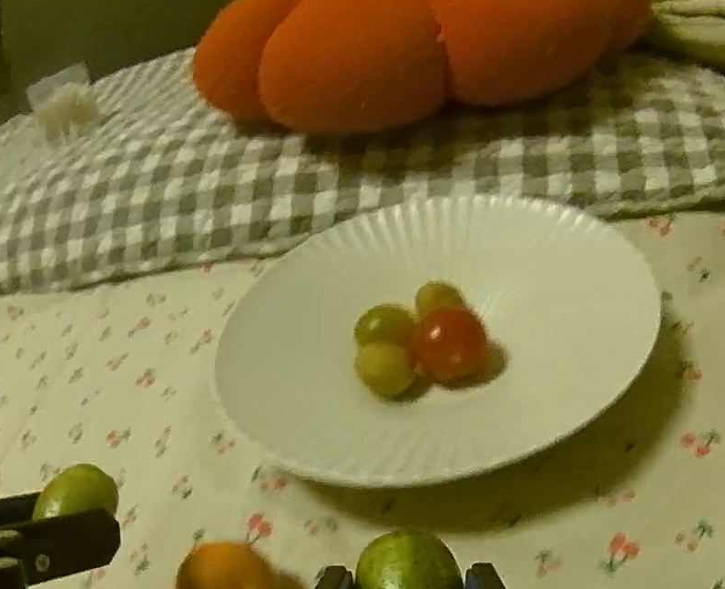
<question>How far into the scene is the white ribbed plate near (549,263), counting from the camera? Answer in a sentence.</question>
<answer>From where the picture was taken, the white ribbed plate near (549,263) is about 0.346 m away.</answer>
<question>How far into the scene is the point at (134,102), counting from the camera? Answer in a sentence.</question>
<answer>From where the picture was taken, the point at (134,102) is about 0.769 m away.</answer>
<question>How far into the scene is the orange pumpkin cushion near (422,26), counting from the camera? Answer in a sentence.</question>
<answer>From where the picture was taken, the orange pumpkin cushion near (422,26) is about 0.409 m away.</answer>
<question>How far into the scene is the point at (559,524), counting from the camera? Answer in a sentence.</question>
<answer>From where the picture was taken, the point at (559,524) is about 0.245 m away.</answer>
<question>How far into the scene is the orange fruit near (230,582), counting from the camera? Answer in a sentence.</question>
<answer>From where the picture was taken, the orange fruit near (230,582) is about 0.227 m away.</answer>
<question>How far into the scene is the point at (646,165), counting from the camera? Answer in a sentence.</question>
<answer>From where the picture was taken, the point at (646,165) is about 0.397 m away.</answer>
